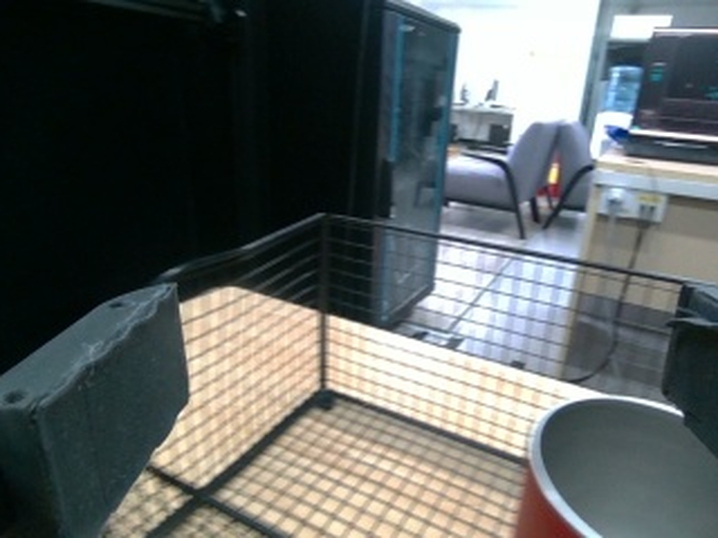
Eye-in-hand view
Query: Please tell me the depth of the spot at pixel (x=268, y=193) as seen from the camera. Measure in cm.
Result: 153.7 centimeters, roughly.
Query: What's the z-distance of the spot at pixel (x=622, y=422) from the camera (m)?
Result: The spot at pixel (x=622, y=422) sits about 0.193 meters away.
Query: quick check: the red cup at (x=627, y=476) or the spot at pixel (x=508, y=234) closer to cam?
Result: It's the red cup at (x=627, y=476).
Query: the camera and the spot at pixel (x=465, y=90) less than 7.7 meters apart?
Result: Yes
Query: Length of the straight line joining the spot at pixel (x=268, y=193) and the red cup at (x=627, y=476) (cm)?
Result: Close to 143.3 centimeters.
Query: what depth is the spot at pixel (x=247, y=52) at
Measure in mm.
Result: Around 1355 millimeters.
